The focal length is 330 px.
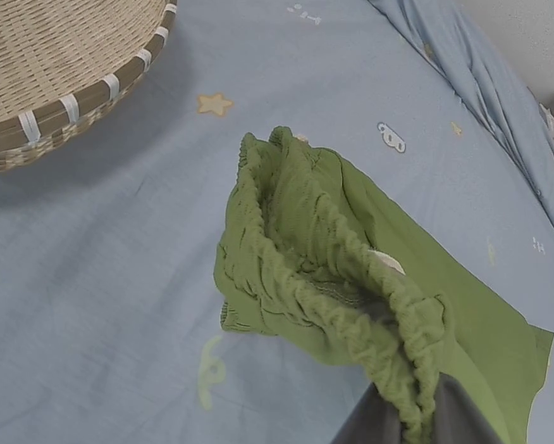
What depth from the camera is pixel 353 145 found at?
0.38 meters

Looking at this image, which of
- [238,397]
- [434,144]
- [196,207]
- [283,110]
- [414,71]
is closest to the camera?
[238,397]

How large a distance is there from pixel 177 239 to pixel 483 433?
0.796 feet

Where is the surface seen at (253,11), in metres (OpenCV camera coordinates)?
(-0.046, -0.262, 0.388)

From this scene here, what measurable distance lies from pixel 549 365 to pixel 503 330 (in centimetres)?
21.9

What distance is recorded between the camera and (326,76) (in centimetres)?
40.2

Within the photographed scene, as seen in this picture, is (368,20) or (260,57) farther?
(368,20)

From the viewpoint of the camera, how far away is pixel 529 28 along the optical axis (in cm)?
107.3

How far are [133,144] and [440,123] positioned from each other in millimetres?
461

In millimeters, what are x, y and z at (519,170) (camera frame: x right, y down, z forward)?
(525, -115, 581)

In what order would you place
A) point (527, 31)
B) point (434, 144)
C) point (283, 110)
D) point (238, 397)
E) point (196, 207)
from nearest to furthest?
point (238, 397) → point (196, 207) → point (283, 110) → point (434, 144) → point (527, 31)

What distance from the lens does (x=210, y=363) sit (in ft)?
0.79

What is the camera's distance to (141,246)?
0.25m

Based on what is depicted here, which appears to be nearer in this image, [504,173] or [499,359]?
[499,359]

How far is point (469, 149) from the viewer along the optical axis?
509mm

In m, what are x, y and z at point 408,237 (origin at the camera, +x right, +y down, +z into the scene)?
(0.099, 0.013, 0.236)

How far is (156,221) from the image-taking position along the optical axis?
0.860 feet

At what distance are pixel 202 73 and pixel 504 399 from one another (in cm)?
50.0

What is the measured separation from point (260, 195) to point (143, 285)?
171 mm

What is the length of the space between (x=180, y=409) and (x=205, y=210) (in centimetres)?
14.9

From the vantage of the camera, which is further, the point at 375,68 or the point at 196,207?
the point at 375,68

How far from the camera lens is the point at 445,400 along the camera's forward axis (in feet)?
0.22

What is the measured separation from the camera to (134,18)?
279 millimetres
